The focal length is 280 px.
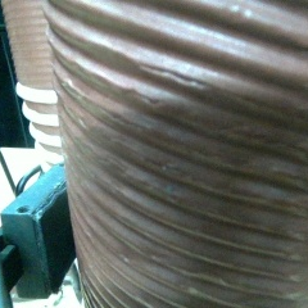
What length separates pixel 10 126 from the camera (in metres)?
1.419

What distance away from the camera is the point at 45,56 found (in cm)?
16.5

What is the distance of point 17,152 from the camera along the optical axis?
0.546 metres

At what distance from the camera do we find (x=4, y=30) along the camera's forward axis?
45.52 inches

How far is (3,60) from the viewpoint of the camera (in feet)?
4.126

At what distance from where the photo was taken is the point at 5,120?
140.6 centimetres

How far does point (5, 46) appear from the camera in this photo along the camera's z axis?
121.4 cm
